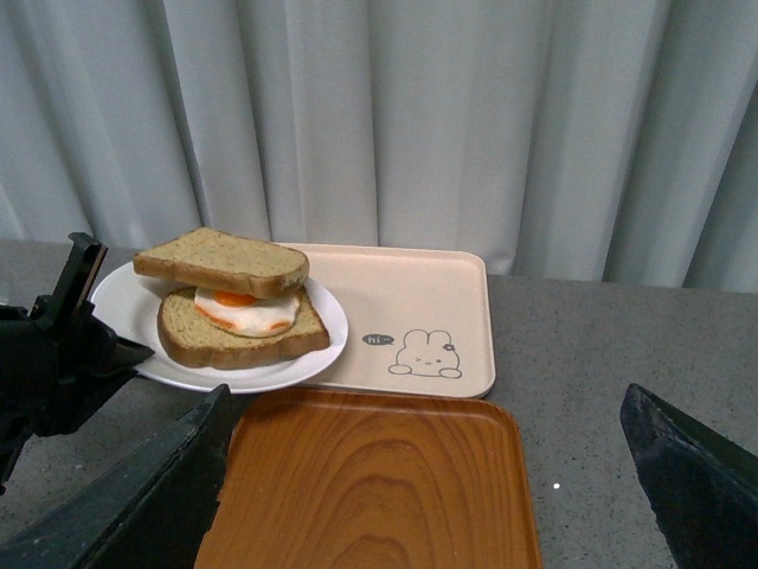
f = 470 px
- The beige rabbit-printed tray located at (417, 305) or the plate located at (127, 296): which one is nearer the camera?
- The plate, it seems.
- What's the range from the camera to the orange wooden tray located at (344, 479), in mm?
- The camera is 344 mm from the orange wooden tray located at (344, 479).
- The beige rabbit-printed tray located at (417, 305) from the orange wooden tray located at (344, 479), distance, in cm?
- About 23.4 cm apart.
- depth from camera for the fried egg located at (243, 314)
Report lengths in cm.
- Close to 41.7 cm.
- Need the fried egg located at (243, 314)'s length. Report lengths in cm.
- Maybe 8.7 cm.
